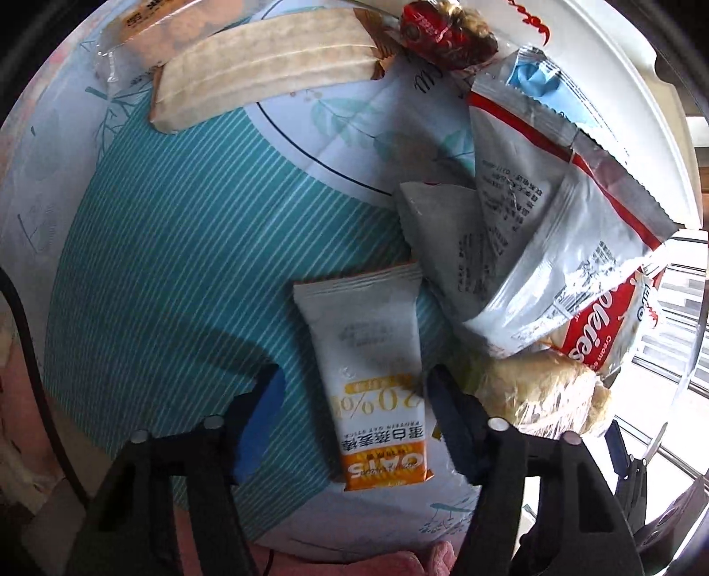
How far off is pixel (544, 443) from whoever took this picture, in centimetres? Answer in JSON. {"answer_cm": 6.3}
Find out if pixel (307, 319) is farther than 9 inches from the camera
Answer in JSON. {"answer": false}
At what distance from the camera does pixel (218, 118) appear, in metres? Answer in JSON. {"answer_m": 0.095}
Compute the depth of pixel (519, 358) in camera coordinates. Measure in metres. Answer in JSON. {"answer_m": 0.090}
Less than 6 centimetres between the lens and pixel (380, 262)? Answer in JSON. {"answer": false}
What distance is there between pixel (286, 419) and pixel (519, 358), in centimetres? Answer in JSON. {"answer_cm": 11.1}
